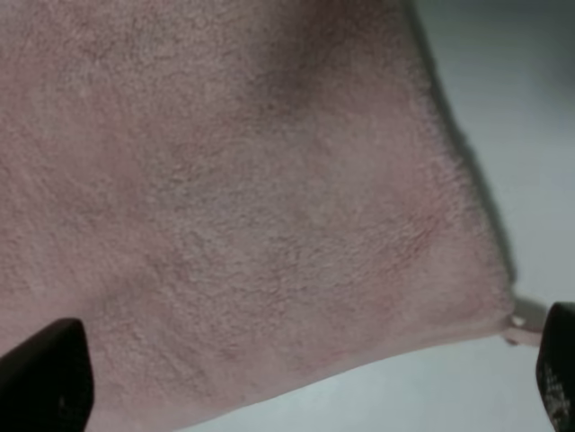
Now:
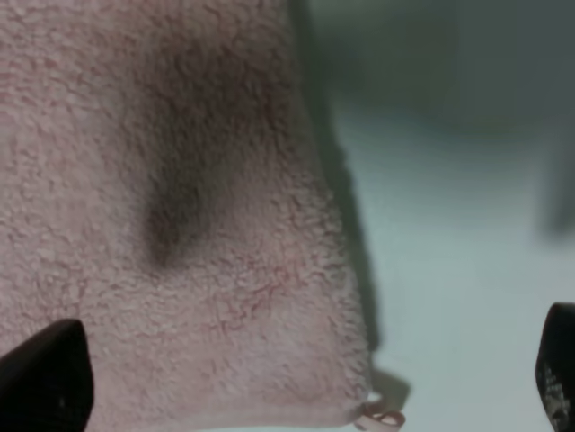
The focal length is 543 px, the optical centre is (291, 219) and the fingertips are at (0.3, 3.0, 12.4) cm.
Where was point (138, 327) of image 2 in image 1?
[335, 279]
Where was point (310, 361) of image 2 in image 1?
[463, 285]
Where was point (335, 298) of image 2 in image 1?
[475, 232]
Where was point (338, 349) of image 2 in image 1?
[483, 272]
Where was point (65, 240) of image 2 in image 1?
[284, 221]
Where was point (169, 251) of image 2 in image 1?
[350, 220]
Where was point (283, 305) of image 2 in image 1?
[437, 244]
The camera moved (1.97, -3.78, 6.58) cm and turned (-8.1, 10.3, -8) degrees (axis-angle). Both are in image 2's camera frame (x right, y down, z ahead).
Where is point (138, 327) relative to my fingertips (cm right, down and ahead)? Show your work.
Match in image 1: (335, 279)
Lens distortion: small
With the camera's turn undone = (335, 279) rotated by (8.1, -10.3, 8) degrees = (234, 201)
Disparity in y = 201 - 327 = -126 px
Pixels from centre = 201 - 219 = -18 px
Depth = (focal length * move down - pixels from centre * move ahead) / disparity = (543 * (-3.78) - (-18) * 6.58) / (-126) = (-2052.54 - (-118.44)) / (-126) = -1934.1 / (-126) = 15.3 cm
Right of the camera = (x - centre x) * depth / focal length = (138 - 291) * 15.3 / 543 = -4.3 cm
Down from the camera = (y - centre y) * depth / focal length = (327 - 219) * 15.3 / 543 = 3.0 cm
From the fingertips = (right, down, depth) - fingertips = (-4.3, 3.0, 15.3) - (0.3, 3.0, 12.4) = (-4.6, 0.0, 2.9) cm
Between the fingers? no
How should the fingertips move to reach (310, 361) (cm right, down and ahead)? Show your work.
Match in image 1: (463, 285)
Lens distortion: small
With the camera's turn undone = (463, 285) rotated by (8.1, -10.3, 8) degrees = (354, 222)
Disparity in y = 222 - 361 = -139 px
Pixels from centre = 222 - 219 = 3 px
Depth = (focal length * move down - pixels from centre * move ahead) / disparity = (543 * (-3.78) - 3 * 6.58) / (-139) = (-2052.54 - 19.74) / (-139) = -2072.28 / (-139) = 14.9 cm
Right of the camera = (x - centre x) * depth / focal length = (310 - 291) * 14.9 / 543 = 0.5 cm
Down from the camera = (y - centre y) * depth / focal length = (361 - 219) * 14.9 / 543 = 3.9 cm
From the fingertips = (right, down, depth) - fingertips = (0.5, 3.9, 14.9) - (0.3, 3.0, 12.4) = (0.2, 0.9, 2.5) cm
Between the fingers? no
